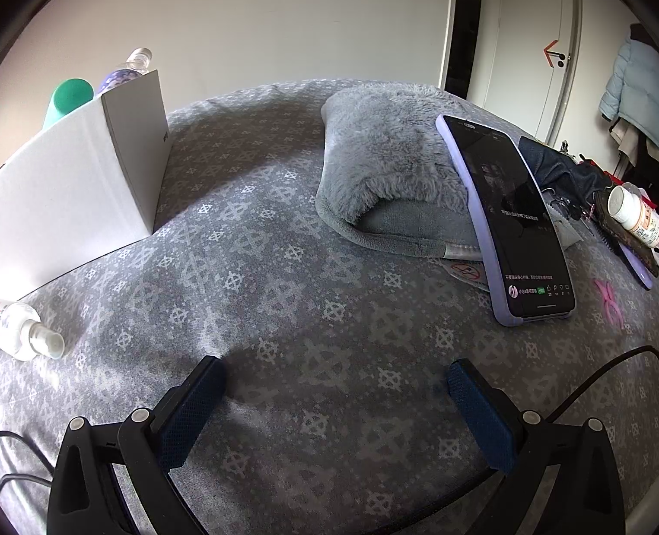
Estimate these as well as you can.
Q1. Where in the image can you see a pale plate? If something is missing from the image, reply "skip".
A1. skip

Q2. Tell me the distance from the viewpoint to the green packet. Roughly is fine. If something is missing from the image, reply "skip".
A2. skip

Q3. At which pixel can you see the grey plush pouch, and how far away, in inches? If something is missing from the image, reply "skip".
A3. 386,172, 6 inches

